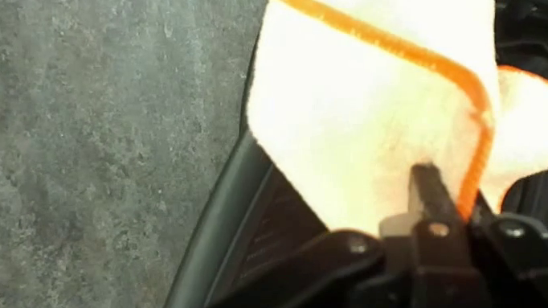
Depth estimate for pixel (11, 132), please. Estimated at 130 cm.
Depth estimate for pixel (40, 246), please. Estimated at 138 cm.
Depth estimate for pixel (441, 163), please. Estimated at 16 cm.
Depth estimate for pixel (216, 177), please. Estimated at 131 cm.
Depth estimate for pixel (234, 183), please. Estimated at 27 cm.
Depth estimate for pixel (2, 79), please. Estimated at 127 cm.
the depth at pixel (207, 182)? I'd say 131 cm.
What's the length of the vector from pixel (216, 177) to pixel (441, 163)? ~116 cm
